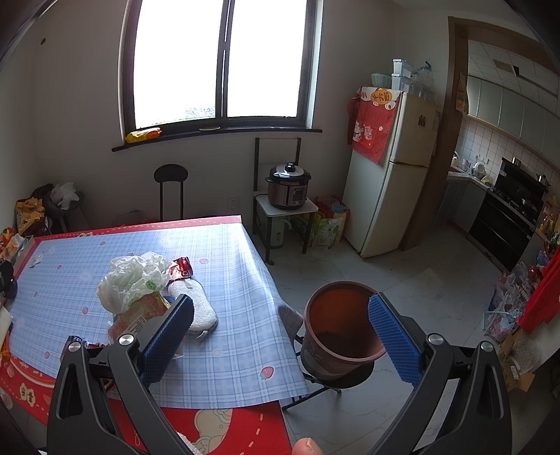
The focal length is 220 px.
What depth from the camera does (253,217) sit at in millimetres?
1859

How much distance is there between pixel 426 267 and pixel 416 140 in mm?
1196

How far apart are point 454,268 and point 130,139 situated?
10.053ft

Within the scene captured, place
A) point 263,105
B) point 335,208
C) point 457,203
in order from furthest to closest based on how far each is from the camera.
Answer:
point 457,203 > point 335,208 > point 263,105

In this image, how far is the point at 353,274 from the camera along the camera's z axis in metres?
1.603

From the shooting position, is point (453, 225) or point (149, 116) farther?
point (453, 225)

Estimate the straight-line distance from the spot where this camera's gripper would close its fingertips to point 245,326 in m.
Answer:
0.353

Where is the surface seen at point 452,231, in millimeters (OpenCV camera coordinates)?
(2398, -16, 2275)

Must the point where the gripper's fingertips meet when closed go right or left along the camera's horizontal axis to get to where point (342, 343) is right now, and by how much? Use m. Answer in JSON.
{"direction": "right", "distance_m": 0.210}

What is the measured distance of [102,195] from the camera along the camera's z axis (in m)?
1.186

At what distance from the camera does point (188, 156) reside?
4.427 feet

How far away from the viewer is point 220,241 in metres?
0.682

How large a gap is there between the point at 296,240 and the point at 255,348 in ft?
5.063

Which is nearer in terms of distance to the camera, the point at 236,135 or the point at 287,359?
the point at 287,359

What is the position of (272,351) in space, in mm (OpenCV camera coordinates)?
(-12, 227, 368)

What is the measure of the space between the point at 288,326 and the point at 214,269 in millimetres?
258

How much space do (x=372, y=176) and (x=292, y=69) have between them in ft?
3.517

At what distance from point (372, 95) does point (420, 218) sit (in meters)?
1.152

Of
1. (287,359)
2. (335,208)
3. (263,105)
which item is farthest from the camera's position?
(335,208)

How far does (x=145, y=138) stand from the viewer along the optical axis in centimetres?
113.3

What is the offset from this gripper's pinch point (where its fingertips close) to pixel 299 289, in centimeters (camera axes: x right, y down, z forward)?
(14.5, 35.4, 132.5)

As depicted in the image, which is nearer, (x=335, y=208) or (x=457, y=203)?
(x=335, y=208)

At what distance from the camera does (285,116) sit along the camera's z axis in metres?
1.593

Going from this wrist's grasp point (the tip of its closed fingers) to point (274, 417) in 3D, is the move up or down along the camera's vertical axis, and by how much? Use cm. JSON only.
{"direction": "down", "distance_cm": 29.5}

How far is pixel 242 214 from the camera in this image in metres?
1.796

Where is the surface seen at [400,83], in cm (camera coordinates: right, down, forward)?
(81.0, -99.2, 100.4)

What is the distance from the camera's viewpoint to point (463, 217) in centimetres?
219.6
